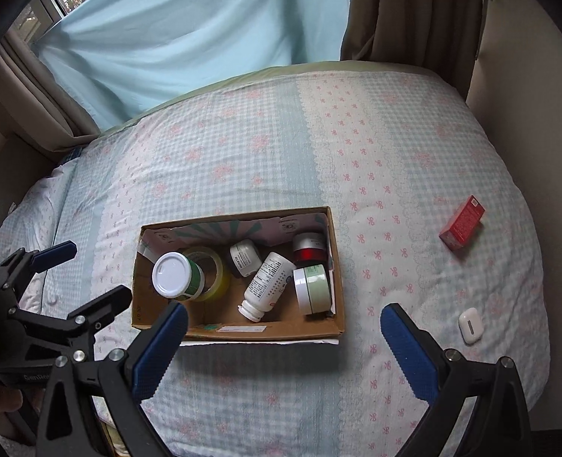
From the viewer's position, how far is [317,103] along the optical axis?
1.653ft

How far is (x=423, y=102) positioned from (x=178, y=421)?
3.013ft

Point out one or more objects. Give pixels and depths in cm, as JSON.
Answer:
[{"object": "bed", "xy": [282, 142], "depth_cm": 47.4}, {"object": "white lid", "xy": [171, 275], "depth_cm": 30.0}, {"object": "silver lid", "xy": [309, 248], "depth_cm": 32.9}, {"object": "open cardboard box", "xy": [241, 330], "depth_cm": 27.7}, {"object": "small red carton", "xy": [463, 224], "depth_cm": 29.8}, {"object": "white earbud case", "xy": [470, 325], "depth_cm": 25.1}]

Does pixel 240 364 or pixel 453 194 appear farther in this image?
pixel 453 194

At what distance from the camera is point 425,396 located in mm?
54

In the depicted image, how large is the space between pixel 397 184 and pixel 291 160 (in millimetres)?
214

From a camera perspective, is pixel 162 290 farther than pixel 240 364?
No

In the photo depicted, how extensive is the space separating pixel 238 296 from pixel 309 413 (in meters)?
0.229

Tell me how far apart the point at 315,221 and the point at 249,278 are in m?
0.146

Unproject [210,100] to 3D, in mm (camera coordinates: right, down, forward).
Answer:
(-209, -383, 584)

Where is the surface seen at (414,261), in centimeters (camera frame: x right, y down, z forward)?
(22.3, 5.2, 33.5)

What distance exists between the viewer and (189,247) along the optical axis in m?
0.406

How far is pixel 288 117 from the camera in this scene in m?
0.501

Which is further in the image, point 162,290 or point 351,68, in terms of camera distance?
point 351,68

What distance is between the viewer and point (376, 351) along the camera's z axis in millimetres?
292

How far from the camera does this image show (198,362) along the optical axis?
0.332 m

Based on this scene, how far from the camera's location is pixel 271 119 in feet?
1.667

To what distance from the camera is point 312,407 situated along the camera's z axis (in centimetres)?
27.1
